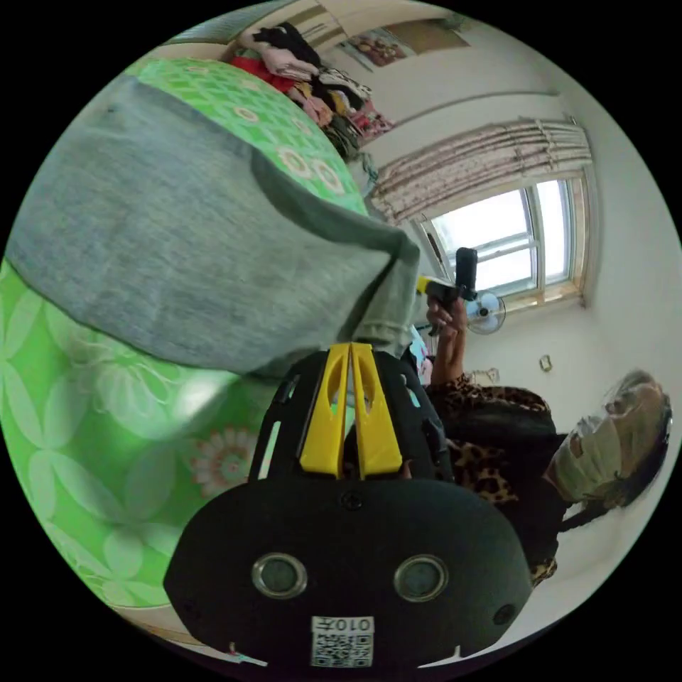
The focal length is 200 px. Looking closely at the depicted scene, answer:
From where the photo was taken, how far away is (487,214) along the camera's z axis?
171.9cm

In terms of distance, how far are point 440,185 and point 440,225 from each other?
31.79 inches

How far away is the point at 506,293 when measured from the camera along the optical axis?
2.339 metres

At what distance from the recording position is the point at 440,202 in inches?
56.29

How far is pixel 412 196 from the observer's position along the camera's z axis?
1439 millimetres

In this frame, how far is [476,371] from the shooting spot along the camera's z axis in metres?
2.492

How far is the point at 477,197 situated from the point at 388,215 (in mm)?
932

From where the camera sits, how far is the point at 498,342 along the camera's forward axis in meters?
2.452

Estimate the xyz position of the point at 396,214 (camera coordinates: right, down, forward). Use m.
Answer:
(0.517, -1.299, 1.664)

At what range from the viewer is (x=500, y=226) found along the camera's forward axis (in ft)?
5.819

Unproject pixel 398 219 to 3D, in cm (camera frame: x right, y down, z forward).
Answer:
(54.7, -125.3, 168.3)

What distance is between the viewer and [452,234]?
2.102 meters

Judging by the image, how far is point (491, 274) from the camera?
231.3cm

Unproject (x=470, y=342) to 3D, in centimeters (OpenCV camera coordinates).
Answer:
(197.5, -7.7, 273.0)
